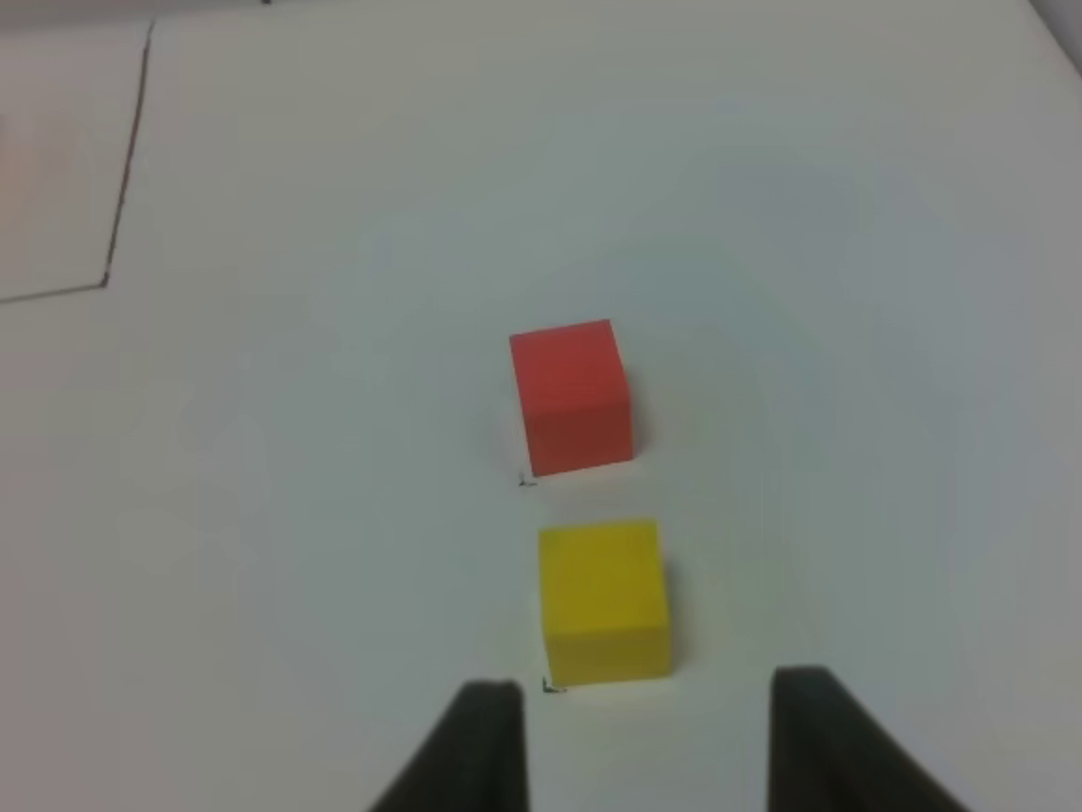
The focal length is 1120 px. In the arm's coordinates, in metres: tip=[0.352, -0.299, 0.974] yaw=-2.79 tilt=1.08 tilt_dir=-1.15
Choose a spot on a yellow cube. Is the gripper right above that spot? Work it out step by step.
Yellow cube: at (607, 628)
Going straight down, the gripper lands: below the image
Error right in the image ≈ -0.026 m
Error up in the image ≈ 0.129 m
Image right, in the arm's axes = (cos(yaw), sin(yaw)) = (cos(-2.79), sin(-2.79)) = (-0.939, -0.344)
Image up, in the arm's axes = (-sin(yaw), cos(yaw)) = (0.344, -0.939)
Move = error right × image right + error up × image up = -0.026 × (-0.939, -0.344) + 0.129 × (0.344, -0.939) = (0.069, -0.112) m
Target = tip + move = (0.352, -0.299) + (0.069, -0.112) = (0.421, -0.411) m
Length of the move = √(0.069² + (-0.112)²) = 0.132 m
Lined up (within 0.02 m)? 0.132 ≥ 0.02, so no
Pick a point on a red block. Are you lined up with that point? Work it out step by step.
Red block: at (573, 391)
Going straight down, the gripper lands: below the image
Error right in the image ≈ -0.037 m
Error up in the image ≈ 0.227 m
Image right, in the arm's axes = (cos(yaw), sin(yaw)) = (cos(-2.79), sin(-2.79)) = (-0.939, -0.344)
Image up, in the arm's axes = (-sin(yaw), cos(yaw)) = (0.344, -0.939)
Move = error right × image right + error up × image up = -0.037 × (-0.939, -0.344) + 0.227 × (0.344, -0.939) = (0.113, -0.200) m
Target = tip + move = (0.352, -0.299) + (0.113, -0.200) = (0.465, -0.499) m
Length of the move = √(0.113² + (-0.200)²) = 0.230 m
Lined up (within 0.02 m)? 0.230 ≥ 0.02, so no
